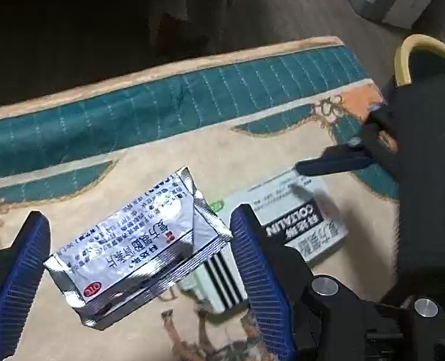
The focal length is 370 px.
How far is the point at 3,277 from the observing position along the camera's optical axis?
75mm

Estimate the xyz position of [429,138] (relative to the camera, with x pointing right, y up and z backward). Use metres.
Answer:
(0.084, 0.013, -0.131)

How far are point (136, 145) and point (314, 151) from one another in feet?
0.53

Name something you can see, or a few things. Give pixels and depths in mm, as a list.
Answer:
- foil sachet (139, 256): 105 mm

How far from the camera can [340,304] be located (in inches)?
3.05

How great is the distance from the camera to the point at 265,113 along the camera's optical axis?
1.079 feet

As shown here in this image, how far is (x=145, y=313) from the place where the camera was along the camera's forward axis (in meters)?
0.23

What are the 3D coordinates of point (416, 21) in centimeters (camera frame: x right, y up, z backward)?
(65.6, 46.9, -99.3)

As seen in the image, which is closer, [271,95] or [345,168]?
[345,168]

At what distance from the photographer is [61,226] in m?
0.23

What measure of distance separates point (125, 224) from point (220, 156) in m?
0.20

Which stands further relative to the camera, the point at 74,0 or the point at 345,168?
the point at 74,0

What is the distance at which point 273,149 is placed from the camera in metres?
0.32

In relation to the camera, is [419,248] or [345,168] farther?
[345,168]

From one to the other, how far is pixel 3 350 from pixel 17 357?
0.17 metres

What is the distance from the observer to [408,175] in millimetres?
131

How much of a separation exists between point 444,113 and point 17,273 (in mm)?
158

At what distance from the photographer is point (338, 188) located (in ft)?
1.06
